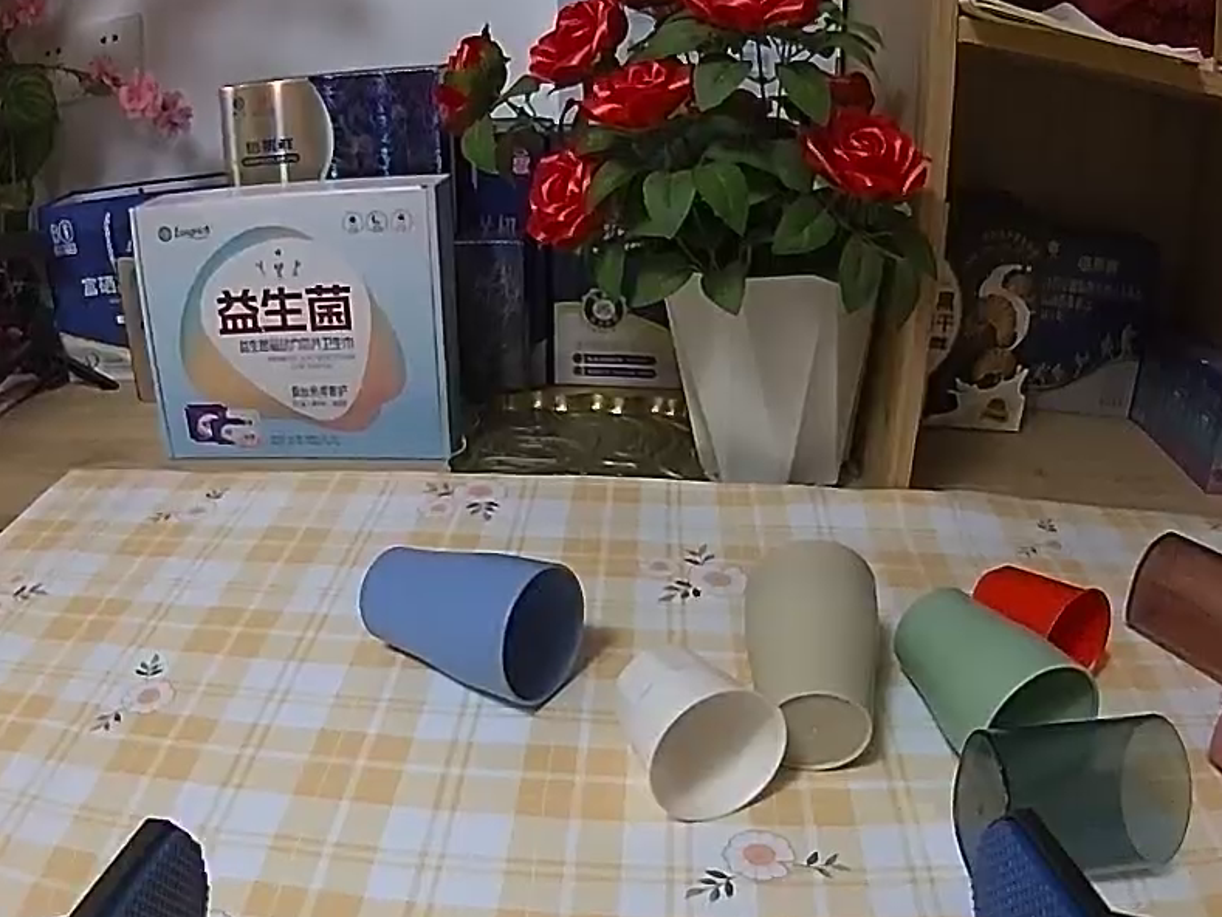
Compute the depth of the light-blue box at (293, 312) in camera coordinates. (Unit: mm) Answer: 754 mm
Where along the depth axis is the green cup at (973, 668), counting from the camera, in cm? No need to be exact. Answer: 42 cm
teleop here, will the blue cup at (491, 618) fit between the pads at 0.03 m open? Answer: no
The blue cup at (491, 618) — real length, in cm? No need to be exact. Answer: 12 cm
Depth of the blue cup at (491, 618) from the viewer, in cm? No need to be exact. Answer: 45 cm
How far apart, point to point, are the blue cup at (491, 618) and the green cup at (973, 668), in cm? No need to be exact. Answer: 23 cm
